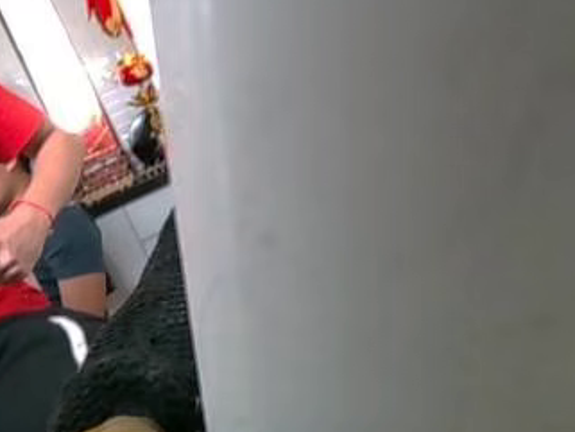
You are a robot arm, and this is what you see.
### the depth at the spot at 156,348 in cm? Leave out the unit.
7.4

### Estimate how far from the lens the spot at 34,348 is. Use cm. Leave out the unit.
102.9

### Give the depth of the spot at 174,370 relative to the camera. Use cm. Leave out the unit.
7.2

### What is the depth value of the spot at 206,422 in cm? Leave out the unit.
7.0

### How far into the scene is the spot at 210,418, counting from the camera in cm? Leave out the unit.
6.9

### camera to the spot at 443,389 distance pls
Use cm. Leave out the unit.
5.9

